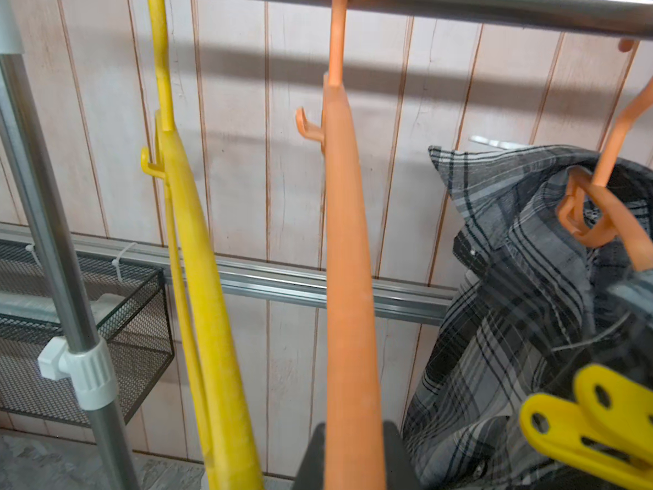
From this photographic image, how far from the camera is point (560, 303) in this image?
0.187m

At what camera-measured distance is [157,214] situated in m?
0.504

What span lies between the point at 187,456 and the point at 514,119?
0.713 m

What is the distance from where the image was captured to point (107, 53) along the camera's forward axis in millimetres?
431

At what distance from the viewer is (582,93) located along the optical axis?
1.070ft

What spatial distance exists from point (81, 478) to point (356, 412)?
766mm

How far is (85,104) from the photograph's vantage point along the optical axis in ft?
1.522

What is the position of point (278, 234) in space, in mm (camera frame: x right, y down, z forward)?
(-58, -13, 471)

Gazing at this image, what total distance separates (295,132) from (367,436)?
0.378 metres

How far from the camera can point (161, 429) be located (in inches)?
26.60

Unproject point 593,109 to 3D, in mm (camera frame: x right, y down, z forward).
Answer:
(257, -121, 329)

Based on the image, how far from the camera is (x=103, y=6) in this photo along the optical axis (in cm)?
41.1

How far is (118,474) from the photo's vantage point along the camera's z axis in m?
0.337

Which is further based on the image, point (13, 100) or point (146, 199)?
point (146, 199)

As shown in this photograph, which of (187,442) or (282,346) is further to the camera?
(187,442)

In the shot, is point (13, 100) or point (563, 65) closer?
point (13, 100)

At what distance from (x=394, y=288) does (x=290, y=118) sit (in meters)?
0.221
